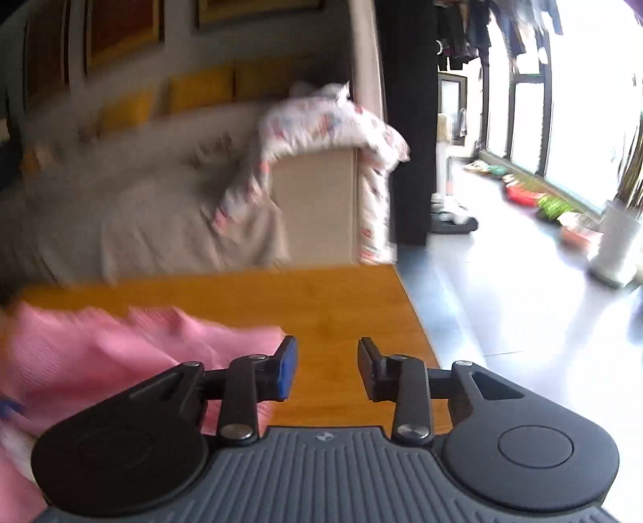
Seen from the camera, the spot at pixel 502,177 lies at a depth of 8.3 feet.
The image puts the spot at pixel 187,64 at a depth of 4.1 feet.
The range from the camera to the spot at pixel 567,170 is 5.8 feet.
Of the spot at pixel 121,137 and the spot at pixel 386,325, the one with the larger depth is the spot at pixel 121,137.
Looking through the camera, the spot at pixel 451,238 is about 5.1 feet away.
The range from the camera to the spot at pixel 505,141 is 8.8 feet.
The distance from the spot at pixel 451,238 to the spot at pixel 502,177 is 5.4 feet.
